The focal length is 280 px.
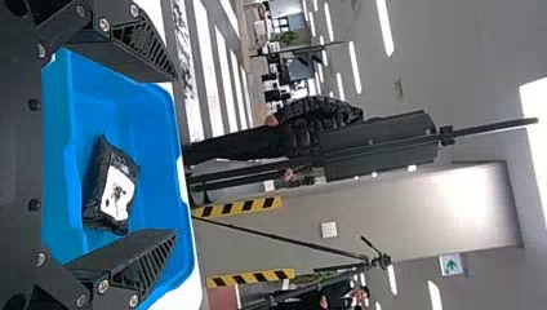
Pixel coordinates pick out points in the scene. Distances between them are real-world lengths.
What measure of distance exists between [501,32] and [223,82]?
3.390 m

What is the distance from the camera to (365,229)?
2412 millimetres

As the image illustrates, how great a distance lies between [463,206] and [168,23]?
3.034 meters

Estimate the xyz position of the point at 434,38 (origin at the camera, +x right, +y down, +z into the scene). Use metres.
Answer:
(1.819, -1.346, 3.238)

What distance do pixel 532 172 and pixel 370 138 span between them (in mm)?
1398

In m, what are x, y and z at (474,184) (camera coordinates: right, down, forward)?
(1.651, 0.256, 2.339)

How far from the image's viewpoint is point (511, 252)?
2419 mm

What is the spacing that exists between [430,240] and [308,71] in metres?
6.322

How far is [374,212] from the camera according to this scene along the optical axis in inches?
94.92

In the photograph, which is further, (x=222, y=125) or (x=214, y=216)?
(x=222, y=125)

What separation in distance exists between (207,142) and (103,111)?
6.773 ft

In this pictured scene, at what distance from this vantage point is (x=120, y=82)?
1.300 feet

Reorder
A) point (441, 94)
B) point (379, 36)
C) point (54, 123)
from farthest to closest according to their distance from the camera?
point (379, 36) → point (441, 94) → point (54, 123)

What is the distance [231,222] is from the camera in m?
2.537

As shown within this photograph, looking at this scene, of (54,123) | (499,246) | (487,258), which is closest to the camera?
(54,123)

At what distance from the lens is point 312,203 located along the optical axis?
2472 mm

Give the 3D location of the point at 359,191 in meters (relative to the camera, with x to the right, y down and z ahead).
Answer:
(0.707, 0.331, 2.434)

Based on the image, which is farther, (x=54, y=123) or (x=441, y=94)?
(x=441, y=94)

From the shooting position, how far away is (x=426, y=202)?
2.371 m

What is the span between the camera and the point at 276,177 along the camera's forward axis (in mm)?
2504

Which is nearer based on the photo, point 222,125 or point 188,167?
point 188,167

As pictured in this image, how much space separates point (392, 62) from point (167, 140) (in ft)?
15.744

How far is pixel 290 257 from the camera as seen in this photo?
8.077ft
